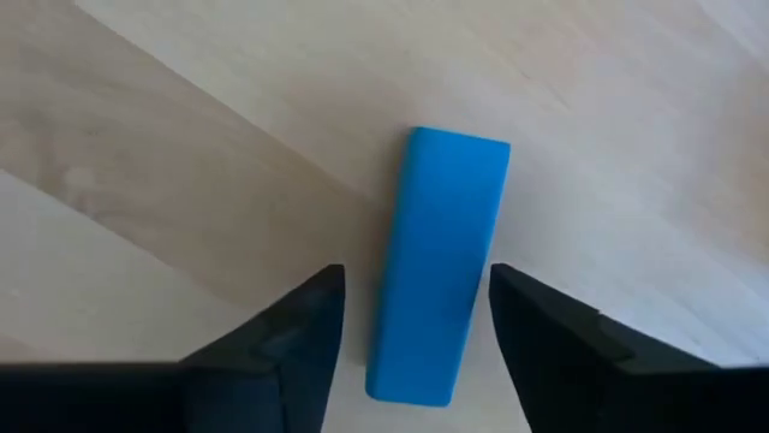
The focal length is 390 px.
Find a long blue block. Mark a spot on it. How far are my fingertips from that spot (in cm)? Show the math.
Where the fingertips would meet: pixel (419, 280), depth ≈ 10.9 cm
Long blue block: pixel (454, 164), depth ≈ 9.9 cm
Forward = object depth − fingertip depth = 9.9 − 10.9 = -1.0 cm
Right of the fingertips ≈ 0.8 cm
Down from the fingertips ≈ -3.1 cm
Distance = √(forward² + right² + down²) = √((-1.0)² + 0.8² + (-3.1)²) = 3.4 cm
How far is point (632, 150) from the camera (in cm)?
11.5
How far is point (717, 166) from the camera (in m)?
0.117
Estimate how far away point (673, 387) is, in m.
0.049
